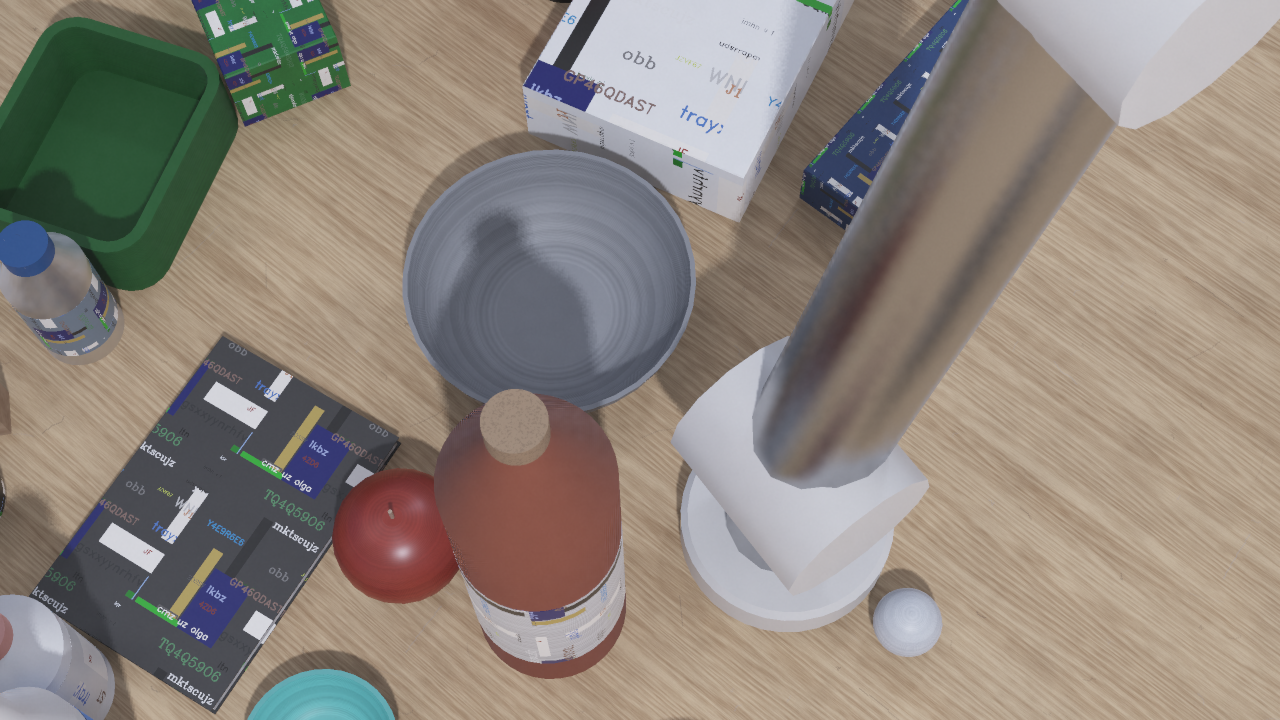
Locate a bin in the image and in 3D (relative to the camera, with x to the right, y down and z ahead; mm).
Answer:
(113, 145), at (-348, -142, 1181)

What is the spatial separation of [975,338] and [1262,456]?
0.19 m

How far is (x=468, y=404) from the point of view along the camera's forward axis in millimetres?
1112

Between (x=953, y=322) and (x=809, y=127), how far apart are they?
1.396ft

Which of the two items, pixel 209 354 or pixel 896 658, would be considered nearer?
pixel 896 658

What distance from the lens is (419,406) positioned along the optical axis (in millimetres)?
1111

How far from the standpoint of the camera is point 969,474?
109.1 cm

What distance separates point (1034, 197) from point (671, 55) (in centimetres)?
46.8

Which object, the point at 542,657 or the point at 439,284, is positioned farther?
the point at 439,284

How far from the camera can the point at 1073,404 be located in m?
1.11

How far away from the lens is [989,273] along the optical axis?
753 millimetres

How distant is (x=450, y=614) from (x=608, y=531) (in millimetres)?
238

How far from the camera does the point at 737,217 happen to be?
3.781 feet

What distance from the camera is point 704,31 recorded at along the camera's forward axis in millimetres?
1143

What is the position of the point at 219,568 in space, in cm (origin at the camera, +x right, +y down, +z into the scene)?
(-25.0, 12.4, 106.1)

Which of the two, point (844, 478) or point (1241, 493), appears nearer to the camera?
point (844, 478)

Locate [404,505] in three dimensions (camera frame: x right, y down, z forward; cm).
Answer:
(-13.3, 8.2, 101.1)

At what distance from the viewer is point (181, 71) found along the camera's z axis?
1.16 m
